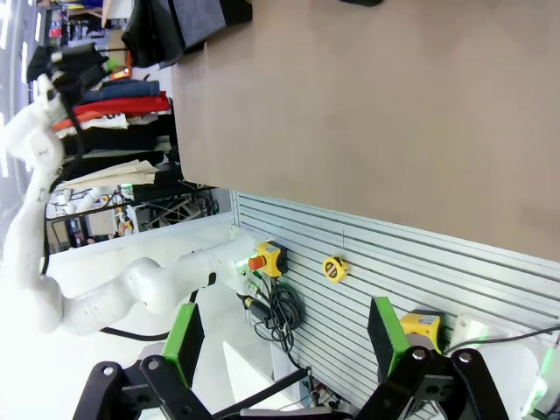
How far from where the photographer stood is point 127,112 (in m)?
1.576

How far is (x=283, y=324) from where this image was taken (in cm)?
94.2

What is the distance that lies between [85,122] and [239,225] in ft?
3.682

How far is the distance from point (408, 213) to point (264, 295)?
2.183 ft

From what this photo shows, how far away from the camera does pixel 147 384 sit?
0.087 m

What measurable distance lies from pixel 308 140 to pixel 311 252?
0.367 metres

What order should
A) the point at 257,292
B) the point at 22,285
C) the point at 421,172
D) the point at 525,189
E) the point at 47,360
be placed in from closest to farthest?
the point at 525,189 → the point at 421,172 → the point at 22,285 → the point at 257,292 → the point at 47,360

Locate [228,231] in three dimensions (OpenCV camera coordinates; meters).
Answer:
(-0.370, 0.112, 2.254)

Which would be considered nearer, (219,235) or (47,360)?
(47,360)

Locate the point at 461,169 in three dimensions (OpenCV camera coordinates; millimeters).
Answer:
(207, -53, 320)

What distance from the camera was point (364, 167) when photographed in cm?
43.8

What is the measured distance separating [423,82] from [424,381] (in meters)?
0.345

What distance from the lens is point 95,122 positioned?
1477mm

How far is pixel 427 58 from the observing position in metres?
0.315

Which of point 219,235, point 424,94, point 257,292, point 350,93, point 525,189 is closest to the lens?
point 525,189

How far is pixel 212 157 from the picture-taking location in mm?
823

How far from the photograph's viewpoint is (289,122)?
0.546m

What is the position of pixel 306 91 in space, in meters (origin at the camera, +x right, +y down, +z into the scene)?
(0.043, -0.203, 0.491)

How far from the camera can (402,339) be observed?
0.104 metres

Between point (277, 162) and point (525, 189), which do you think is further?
point (277, 162)

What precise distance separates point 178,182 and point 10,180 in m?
2.907

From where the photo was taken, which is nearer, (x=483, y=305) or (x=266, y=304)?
(x=483, y=305)

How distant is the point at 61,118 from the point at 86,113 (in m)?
1.002
